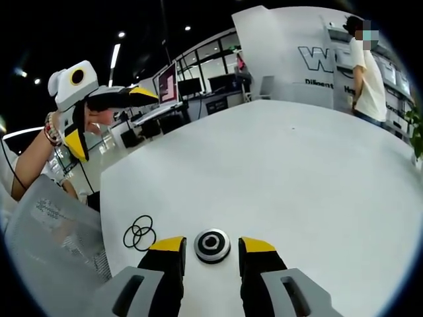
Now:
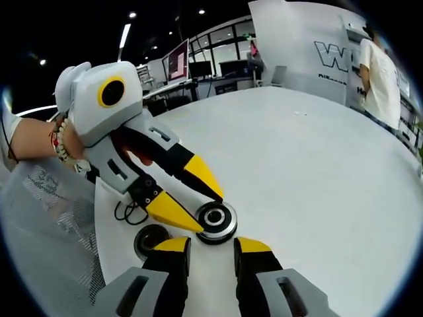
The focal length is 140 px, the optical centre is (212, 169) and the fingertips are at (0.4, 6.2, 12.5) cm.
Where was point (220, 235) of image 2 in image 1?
[216, 256]
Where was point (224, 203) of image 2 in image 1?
[219, 230]
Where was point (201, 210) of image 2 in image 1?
[199, 236]
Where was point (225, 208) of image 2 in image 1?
[219, 234]
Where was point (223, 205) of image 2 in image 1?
[218, 231]
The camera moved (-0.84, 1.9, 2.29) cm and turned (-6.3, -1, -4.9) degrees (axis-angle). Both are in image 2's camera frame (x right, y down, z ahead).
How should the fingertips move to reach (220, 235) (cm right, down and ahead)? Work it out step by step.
Match in image 1: (216, 256)
Lens distortion: too large to triangulate
Depth ≈ 11.4 cm
Right of the camera ≈ 0.7 cm
Down from the camera ≈ 5.7 cm
From the fingertips = (right, down, depth) − fingertips = (0.7, 5.7, 11.4) − (0.4, 6.2, 12.5) = (0.3, -0.5, -1.1) cm
If I closed now, would that point be between the fingertips? yes
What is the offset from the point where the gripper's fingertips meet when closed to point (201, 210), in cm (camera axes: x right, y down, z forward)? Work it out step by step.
Match in image 1: (199, 236)
Lens distortion: small
Without the rotation = (199, 236) rotated by (6.3, 1, 4.9) degrees = (197, 217)
Parallax in y = 217 − 210 = 7 px, too small to triangulate
Depth ≈ 13.4 cm
Right of the camera ≈ -1.2 cm
Down from the camera ≈ 4.0 cm
From the fingertips = (right, down, depth) − fingertips = (-1.2, 4.0, 13.4) − (0.4, 6.2, 12.5) = (-1.6, -2.2, 0.9) cm
If I closed now, would that point be between the fingertips? no
